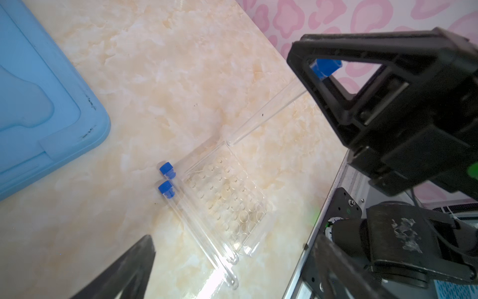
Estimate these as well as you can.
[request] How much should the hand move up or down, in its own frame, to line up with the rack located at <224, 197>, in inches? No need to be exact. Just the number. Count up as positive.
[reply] -4
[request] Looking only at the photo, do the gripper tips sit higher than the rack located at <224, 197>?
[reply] no
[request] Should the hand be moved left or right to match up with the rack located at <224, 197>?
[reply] left
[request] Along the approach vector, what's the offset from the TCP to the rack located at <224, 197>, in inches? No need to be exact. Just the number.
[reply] 5
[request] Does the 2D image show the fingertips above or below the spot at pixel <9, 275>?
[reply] above
